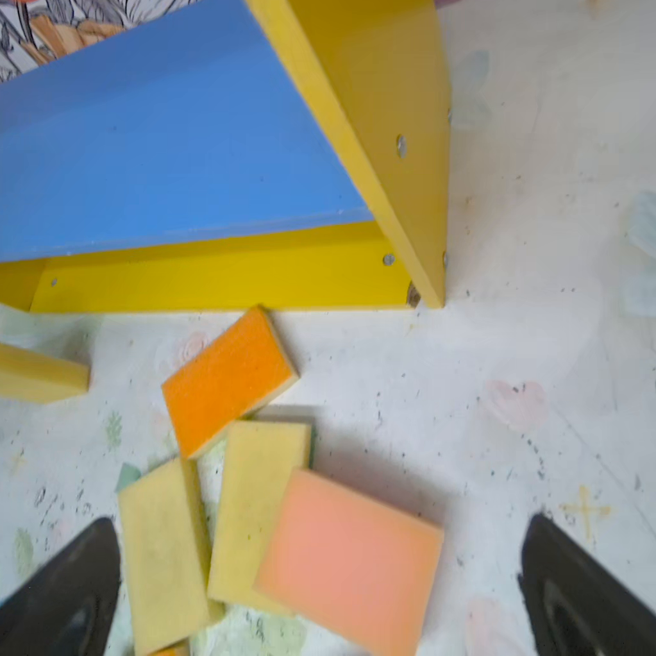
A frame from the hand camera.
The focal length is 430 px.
Input: Scanning the image left to right, which of the orange sponge at x=239, y=374 or the peach-pink rectangular foam sponge at x=351, y=561 would the arm reach last?
Output: The peach-pink rectangular foam sponge
Input: If the picture were reflected across its vertical centre line, is the orange sponge at x=239, y=374 then to the left or right of the peach-pink rectangular foam sponge at x=351, y=561?
Output: Right
